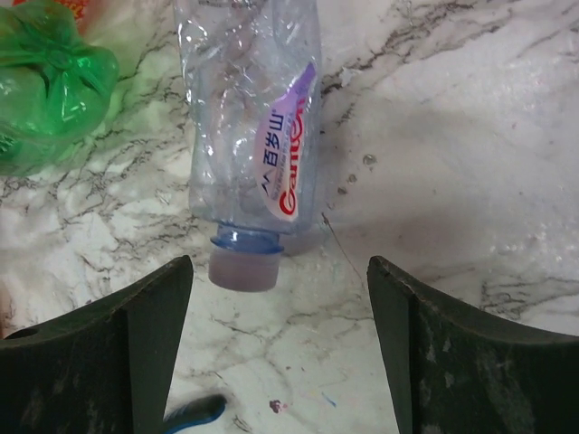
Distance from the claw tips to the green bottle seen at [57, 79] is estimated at 0.125 meters.
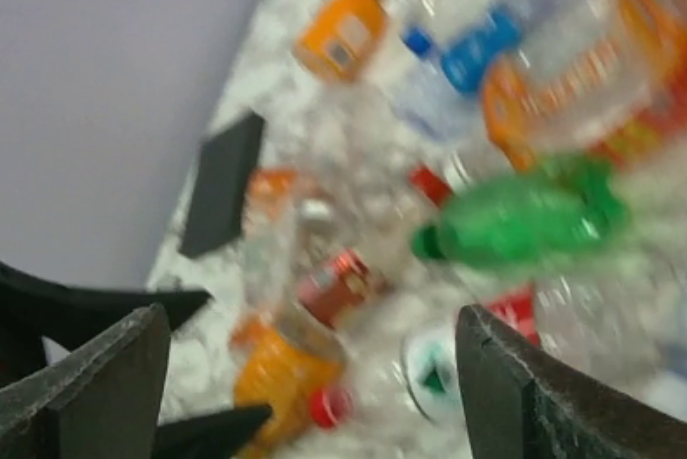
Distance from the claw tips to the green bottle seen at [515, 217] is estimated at 0.288 meters.
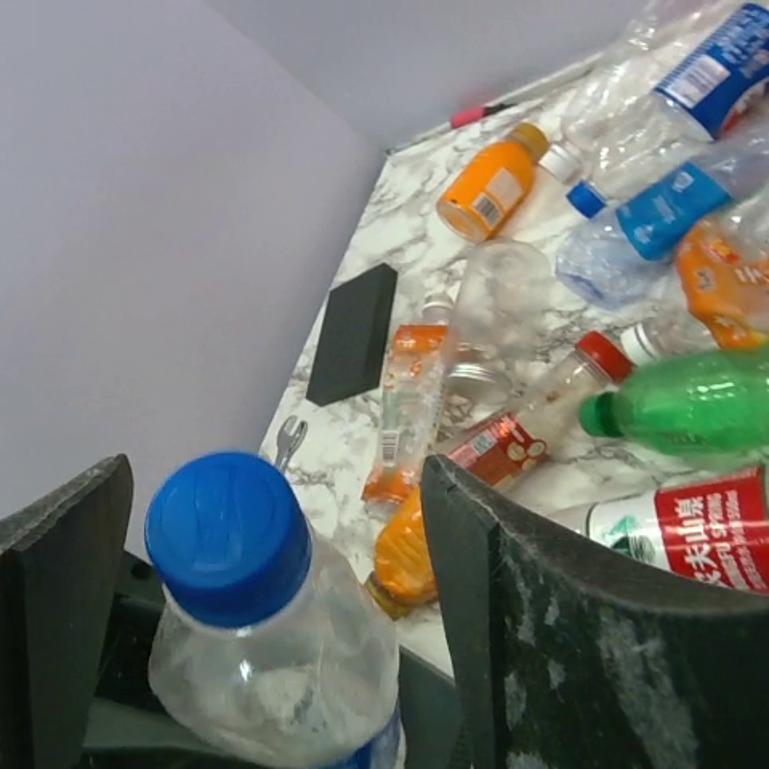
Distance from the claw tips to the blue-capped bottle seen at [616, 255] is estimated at 0.412 meters.
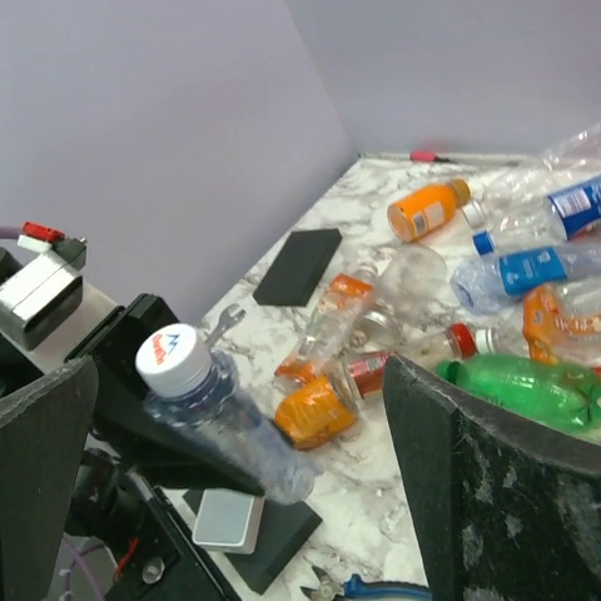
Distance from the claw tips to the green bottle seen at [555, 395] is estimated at 0.395 meters.
